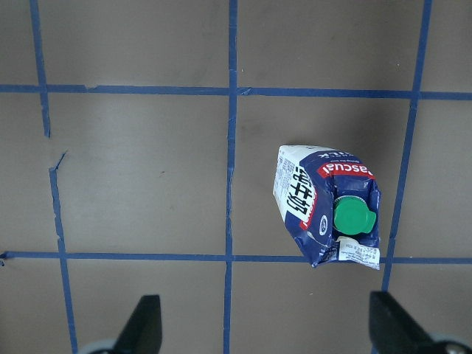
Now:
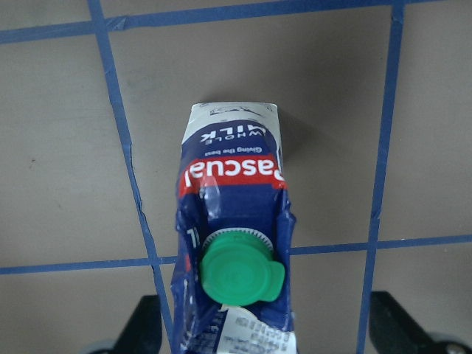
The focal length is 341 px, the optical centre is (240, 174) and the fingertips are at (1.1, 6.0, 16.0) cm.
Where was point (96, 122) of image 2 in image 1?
[214, 150]
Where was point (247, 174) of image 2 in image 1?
[355, 171]
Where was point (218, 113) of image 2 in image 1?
[315, 148]
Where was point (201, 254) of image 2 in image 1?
[335, 205]
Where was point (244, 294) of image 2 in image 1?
[355, 228]
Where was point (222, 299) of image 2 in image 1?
[343, 230]
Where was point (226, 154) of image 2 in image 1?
[342, 162]
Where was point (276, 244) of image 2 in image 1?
[370, 205]
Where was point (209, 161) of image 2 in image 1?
[335, 164]
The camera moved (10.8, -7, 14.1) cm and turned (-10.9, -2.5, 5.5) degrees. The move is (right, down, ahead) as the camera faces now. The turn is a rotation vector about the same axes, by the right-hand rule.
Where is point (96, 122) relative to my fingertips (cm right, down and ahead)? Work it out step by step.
Same point in image 1: (214, 150)
Lens distortion: small
Corrected for the turn = (214, 150) rotated by (10.9, 2.5, -5.5) degrees = (223, 85)
Parallax in x = 223 - 96 = 127 px
Pixels from centre = 223 - 240 = -17 px
Depth = (focal length * move right - pixels from centre * move ahead) / parallax = (341 * 10.8 - (-17) * 14.1) / 127 = (3682.8 - (-239.7)) / 127 = 3922.5 / 127 = 30.9 cm
Right of the camera = (x - centre x) * depth / focal length = (96 - 240) * 30.9 / 341 = -13.0 cm
Down from the camera = (y - centre y) * depth / focal length = (122 - 174) * 30.9 / 341 = -4.7 cm
From the fingertips = (right, down, depth) - fingertips = (-13.0, -4.7, 30.9) - (1.1, 6.0, 16.0) = (-14.1, -10.7, 14.9) cm
Would the fingertips close on that exact spot? no
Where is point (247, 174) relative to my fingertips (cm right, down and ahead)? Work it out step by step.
Same point in image 1: (355, 171)
Lens distortion: small
Corrected for the turn = (355, 171) rotated by (10.9, 2.5, -5.5) degrees = (371, 92)
Parallax in x = 371 - 247 = 124 px
Pixels from centre = 371 - 240 = 131 px
Depth = (focal length * move right - pixels from centre * move ahead) / parallax = (341 * 10.8 - 131 * 14.1) / 124 = (3682.8 - 1847.1) / 124 = 1835.7 / 124 = 14.8 cm
Right of the camera = (x - centre x) * depth / focal length = (247 - 240) * 14.8 / 341 = 0.3 cm
Down from the camera = (y - centre y) * depth / focal length = (174 - 174) * 14.8 / 341 = 0.0 cm
From the fingertips = (right, down, depth) - fingertips = (0.3, 0.0, 14.8) - (1.1, 6.0, 16.0) = (-0.8, -6.0, -1.2) cm
Would the fingertips close on that exact spot? no
